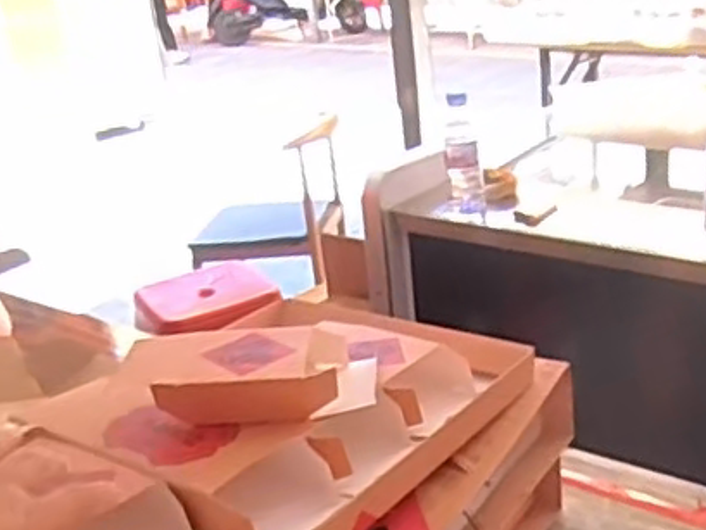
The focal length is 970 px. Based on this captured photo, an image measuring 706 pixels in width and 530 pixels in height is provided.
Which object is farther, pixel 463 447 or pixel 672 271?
pixel 672 271

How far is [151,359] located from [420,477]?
0.713 ft

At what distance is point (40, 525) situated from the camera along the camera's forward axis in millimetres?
475

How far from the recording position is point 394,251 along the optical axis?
1573mm

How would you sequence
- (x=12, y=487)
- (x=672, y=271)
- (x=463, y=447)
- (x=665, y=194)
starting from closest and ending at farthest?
(x=12, y=487) < (x=463, y=447) < (x=672, y=271) < (x=665, y=194)

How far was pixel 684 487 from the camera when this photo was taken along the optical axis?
894 millimetres

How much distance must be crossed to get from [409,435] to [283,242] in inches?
82.11

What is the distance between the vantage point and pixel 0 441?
531mm

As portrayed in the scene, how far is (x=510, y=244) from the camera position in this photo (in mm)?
1395

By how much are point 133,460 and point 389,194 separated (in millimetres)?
919

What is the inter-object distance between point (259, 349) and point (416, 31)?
2.196m

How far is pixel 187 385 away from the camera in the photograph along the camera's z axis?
2.294ft

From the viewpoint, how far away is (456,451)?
0.743 m

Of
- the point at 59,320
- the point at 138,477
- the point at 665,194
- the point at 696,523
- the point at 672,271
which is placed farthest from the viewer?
the point at 665,194

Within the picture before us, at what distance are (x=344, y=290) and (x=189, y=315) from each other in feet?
1.200

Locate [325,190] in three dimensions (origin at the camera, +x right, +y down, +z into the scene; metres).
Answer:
(-0.081, -0.227, 2.979)

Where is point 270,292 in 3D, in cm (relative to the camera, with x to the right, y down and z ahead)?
(-19.5, 6.6, 237.1)

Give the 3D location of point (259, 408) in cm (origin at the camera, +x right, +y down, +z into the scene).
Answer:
(-6.5, 10.2, 71.0)

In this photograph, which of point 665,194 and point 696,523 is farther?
point 665,194

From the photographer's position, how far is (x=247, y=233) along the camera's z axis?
287.4 centimetres

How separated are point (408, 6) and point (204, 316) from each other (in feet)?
3.624

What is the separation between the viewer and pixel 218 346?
0.750 metres

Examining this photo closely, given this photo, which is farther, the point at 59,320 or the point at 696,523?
the point at 59,320
